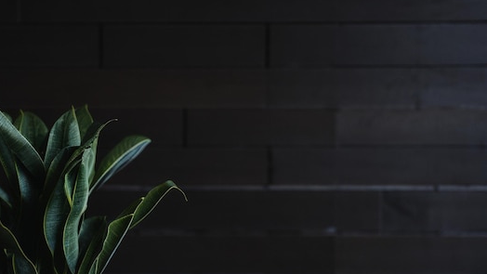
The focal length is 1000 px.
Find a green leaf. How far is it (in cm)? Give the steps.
Position in the image: (75, 216)
Opposite edges: (71, 271), (86, 151)
Size in the image = √((86 - 71)² + (271 - 151)²) = 121 px
Actual size ≈ 11.6 cm
Depth = focal length · actual size / size in the image = 1000 · 11.6 / 121 = 95.9 cm
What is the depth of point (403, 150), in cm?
126.7
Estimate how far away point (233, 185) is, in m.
1.27
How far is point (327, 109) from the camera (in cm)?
126.8
